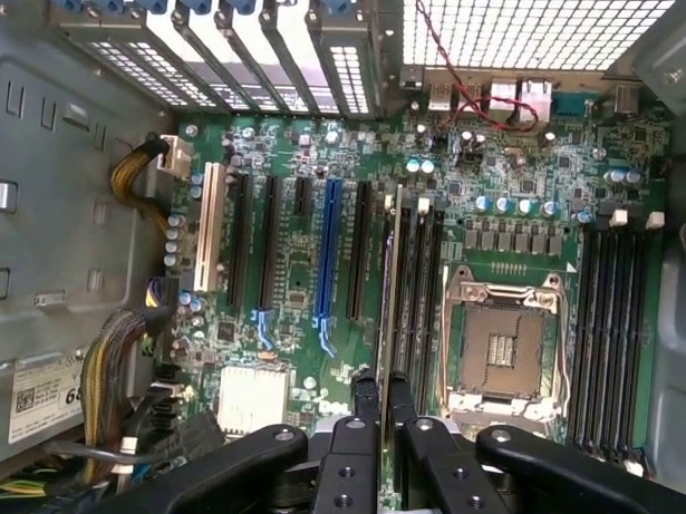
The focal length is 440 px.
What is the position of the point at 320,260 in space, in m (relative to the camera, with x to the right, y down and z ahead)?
(-0.014, 0.002, 0.284)

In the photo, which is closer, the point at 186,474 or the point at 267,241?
the point at 186,474

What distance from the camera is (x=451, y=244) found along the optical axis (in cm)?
28.2

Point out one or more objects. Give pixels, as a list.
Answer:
- slim green ram stick [392,283]

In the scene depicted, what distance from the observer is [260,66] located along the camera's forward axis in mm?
231

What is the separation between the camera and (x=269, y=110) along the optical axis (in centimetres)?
29.7

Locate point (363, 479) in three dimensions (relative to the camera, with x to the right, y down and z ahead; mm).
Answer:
(4, 43, 83)

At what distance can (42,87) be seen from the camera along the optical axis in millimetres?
204

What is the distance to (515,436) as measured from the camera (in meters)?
0.102

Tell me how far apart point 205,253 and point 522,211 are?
0.203m

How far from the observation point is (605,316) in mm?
264

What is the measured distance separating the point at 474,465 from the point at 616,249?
0.234 metres

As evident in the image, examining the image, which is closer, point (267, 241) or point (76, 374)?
point (76, 374)

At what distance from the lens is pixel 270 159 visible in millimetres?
301

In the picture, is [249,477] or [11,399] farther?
[11,399]

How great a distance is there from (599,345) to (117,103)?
12.70 inches

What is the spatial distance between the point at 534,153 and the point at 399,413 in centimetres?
21.6

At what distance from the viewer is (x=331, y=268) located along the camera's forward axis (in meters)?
0.285
